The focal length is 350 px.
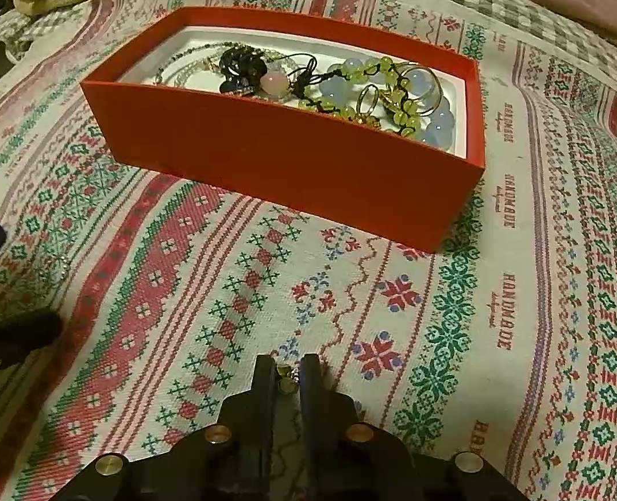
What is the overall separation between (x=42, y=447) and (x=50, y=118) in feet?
0.741

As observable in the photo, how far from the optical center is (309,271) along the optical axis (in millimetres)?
144

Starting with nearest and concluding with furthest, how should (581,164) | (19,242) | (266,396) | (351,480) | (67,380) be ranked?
(351,480), (266,396), (67,380), (19,242), (581,164)

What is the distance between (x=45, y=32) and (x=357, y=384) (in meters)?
0.668

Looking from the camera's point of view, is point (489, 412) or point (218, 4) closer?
point (489, 412)

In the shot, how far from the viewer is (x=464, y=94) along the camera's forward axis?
157 mm

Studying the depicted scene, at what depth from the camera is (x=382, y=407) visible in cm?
11.6

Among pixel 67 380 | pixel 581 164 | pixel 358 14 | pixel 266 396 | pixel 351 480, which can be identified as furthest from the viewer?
pixel 358 14

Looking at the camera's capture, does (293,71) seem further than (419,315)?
Yes

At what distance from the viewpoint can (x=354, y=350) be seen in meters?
0.127

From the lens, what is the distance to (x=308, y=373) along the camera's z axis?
0.351 ft

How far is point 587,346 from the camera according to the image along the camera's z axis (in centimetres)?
12.4

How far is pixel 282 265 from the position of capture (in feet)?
0.475

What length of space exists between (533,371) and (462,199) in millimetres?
77

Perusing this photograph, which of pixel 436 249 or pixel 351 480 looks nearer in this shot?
pixel 351 480

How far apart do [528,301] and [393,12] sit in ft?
0.897

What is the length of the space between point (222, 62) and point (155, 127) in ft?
0.145

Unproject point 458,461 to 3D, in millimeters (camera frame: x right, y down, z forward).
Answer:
(34, 45, 63)

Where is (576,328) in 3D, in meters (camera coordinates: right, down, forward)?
(0.127, 0.034, 0.129)

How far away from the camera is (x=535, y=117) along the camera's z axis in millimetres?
206

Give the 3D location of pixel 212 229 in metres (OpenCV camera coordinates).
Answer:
(-0.042, -0.010, 0.152)

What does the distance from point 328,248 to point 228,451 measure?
97 millimetres

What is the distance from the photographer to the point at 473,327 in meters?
0.131
